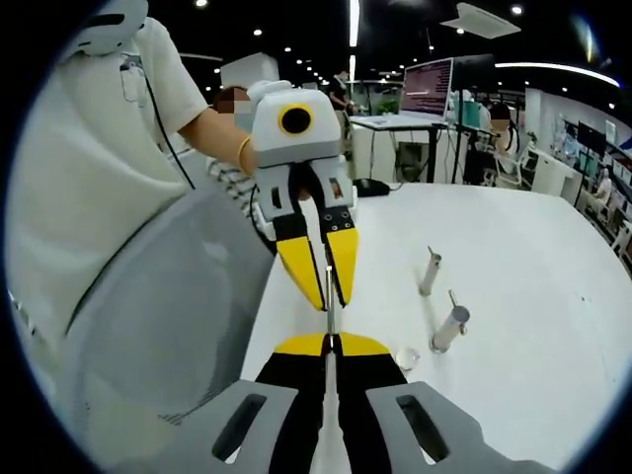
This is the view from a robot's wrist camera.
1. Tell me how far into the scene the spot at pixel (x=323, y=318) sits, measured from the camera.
9.5 inches.
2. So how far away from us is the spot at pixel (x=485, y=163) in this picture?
65.8 inches.
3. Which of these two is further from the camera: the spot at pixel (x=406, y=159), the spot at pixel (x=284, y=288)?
The spot at pixel (x=406, y=159).
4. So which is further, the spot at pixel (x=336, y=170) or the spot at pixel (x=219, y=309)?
The spot at pixel (x=219, y=309).
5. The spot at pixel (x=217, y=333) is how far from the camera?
8.6 inches.
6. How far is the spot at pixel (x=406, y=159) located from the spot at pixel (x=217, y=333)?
104.6 inches.
